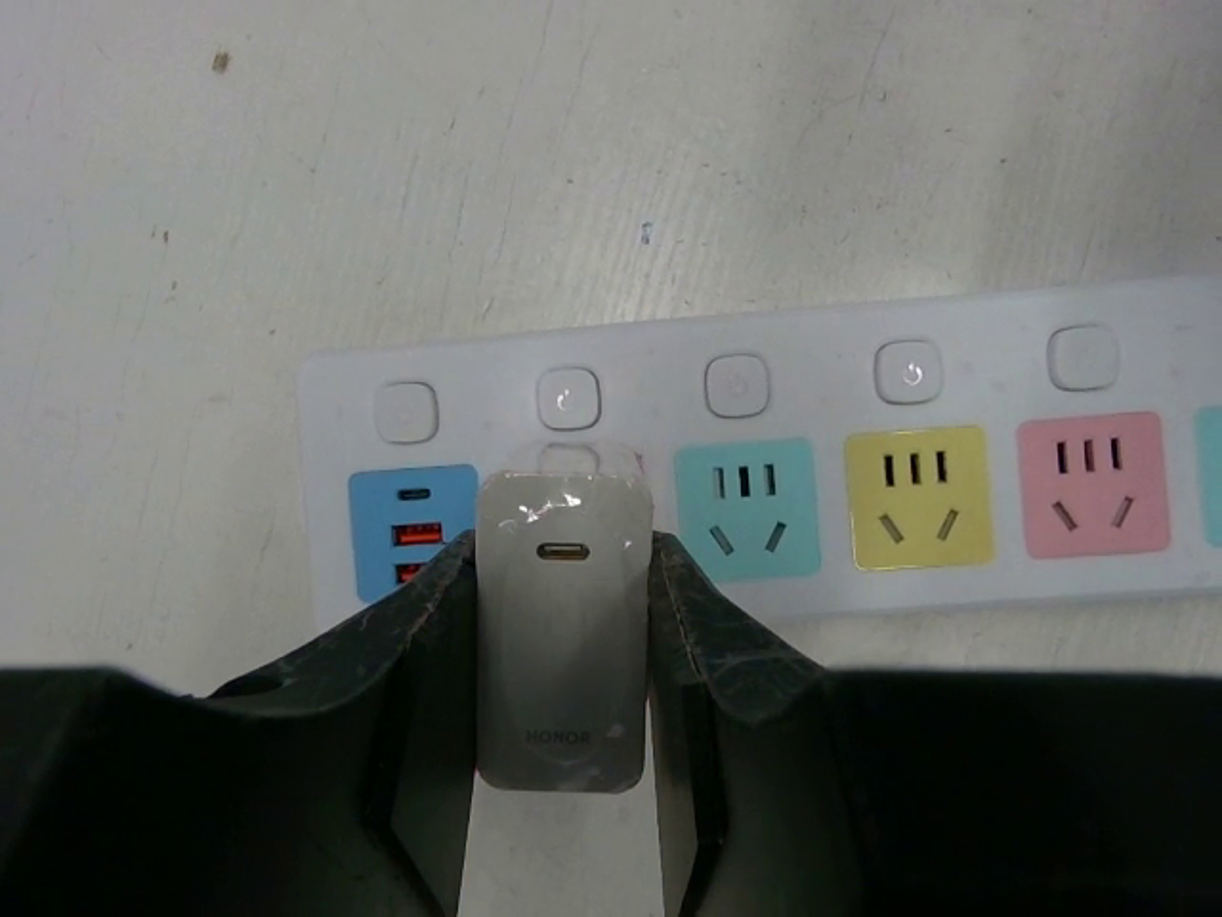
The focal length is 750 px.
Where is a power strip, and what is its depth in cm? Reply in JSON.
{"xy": [1012, 447], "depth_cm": 18.2}
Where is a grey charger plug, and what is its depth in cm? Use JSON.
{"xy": [562, 535], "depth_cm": 12.3}
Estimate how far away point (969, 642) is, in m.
0.21
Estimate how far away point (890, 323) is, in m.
0.18
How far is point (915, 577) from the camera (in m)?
0.18
